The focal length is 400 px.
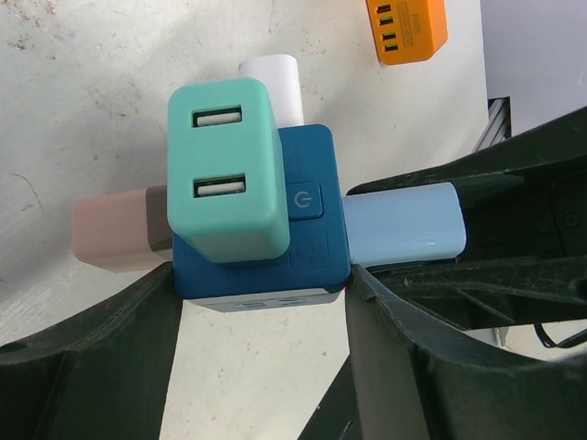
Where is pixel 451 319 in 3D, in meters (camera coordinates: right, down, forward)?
(0.076, 0.048, 0.195)

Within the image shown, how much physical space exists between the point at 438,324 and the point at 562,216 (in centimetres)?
12.5

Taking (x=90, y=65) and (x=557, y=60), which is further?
(x=557, y=60)

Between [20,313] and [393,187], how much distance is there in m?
0.17

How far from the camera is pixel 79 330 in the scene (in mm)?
83

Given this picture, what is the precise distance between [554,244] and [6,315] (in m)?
0.24

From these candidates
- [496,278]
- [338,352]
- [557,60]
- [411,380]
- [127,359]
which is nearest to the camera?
[411,380]

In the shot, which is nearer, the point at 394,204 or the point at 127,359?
the point at 127,359

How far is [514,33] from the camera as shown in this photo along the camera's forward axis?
1.954 feet

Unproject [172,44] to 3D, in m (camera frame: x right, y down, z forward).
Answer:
(-0.062, -0.090, 0.203)

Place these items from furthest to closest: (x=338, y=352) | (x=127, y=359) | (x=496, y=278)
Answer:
(x=338, y=352)
(x=496, y=278)
(x=127, y=359)

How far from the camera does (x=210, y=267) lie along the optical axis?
13.1cm

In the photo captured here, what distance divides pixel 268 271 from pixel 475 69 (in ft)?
1.75

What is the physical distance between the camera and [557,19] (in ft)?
1.82

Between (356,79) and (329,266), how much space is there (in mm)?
246

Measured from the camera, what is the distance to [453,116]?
0.51 meters

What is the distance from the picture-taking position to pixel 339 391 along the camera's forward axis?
384 millimetres

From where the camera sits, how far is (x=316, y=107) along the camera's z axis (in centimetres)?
30.0

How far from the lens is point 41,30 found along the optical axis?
0.16 meters

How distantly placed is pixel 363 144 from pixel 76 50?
0.796 feet

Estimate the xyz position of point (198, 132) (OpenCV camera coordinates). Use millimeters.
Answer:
(-24, -22, 100)

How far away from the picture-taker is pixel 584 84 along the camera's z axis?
0.59 metres

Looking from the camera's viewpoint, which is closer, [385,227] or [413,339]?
[413,339]
